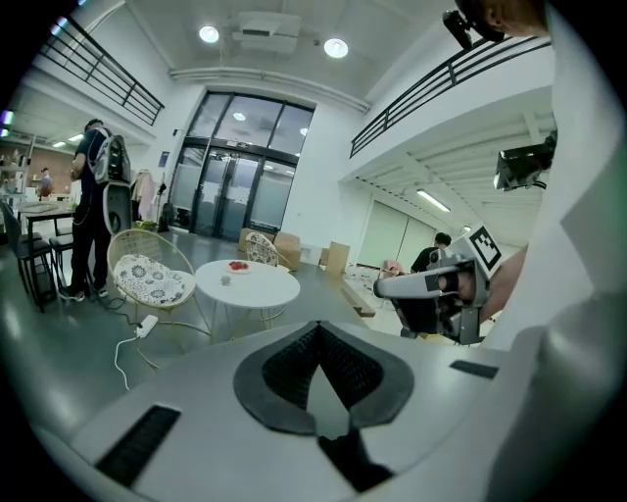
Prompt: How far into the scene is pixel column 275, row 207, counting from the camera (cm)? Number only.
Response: 375.8

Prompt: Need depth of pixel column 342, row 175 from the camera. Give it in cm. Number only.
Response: 364.0

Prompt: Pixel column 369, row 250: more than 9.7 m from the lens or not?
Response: No.

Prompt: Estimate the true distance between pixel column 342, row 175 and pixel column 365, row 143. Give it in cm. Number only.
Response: 103.8

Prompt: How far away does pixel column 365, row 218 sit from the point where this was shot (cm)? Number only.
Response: 410.5

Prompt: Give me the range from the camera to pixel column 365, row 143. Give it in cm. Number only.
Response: 276.6

